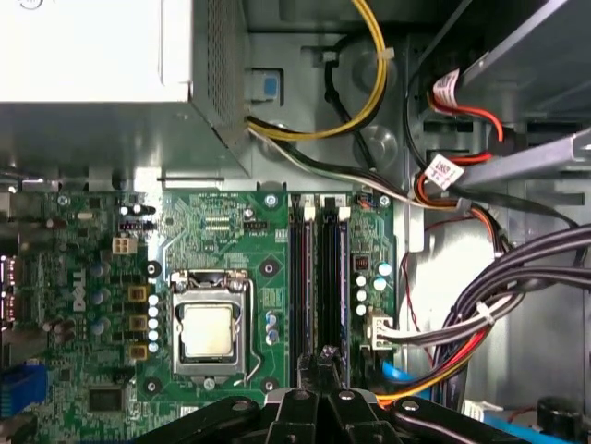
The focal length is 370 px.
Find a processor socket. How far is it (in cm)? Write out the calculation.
Position in the image: (208, 327)
Edges: (211, 270), (211, 376)
Span in the image = 376 - 270 = 106 px
Actual span: about 6.6 cm
Distance from the camera = focal length * actual span / span in the image = 370 * 6.6 / 106 = 23.0 cm
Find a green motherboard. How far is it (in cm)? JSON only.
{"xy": [232, 232], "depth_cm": 23.5}
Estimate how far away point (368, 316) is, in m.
0.23
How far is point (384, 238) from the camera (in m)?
0.24
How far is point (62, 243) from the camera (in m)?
0.23
